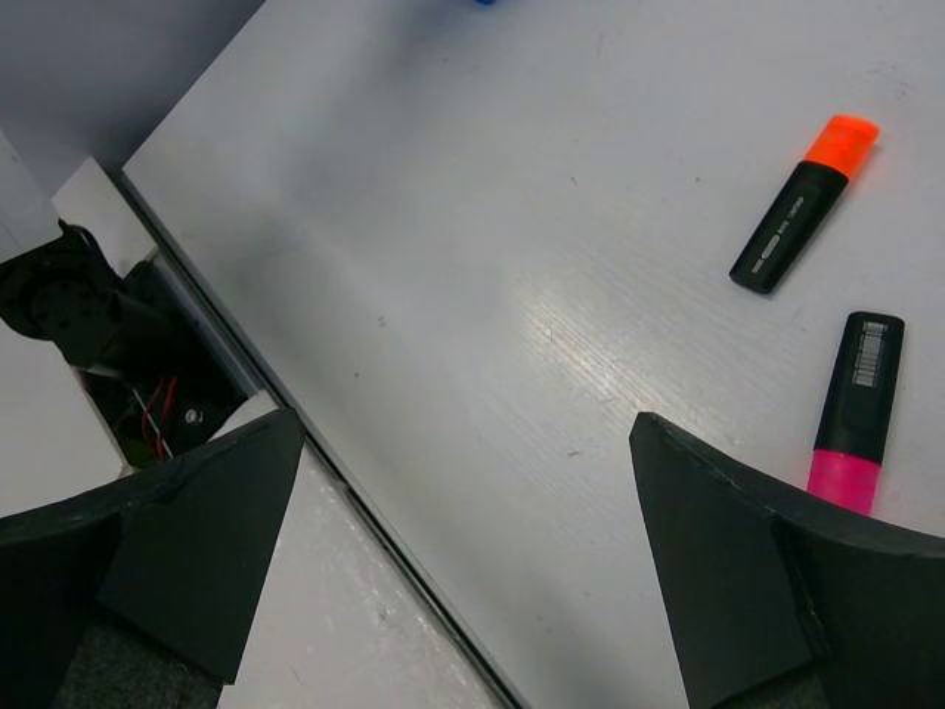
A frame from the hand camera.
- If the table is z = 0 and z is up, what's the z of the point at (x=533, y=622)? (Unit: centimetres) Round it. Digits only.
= 0
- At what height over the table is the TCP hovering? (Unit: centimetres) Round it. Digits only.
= 18
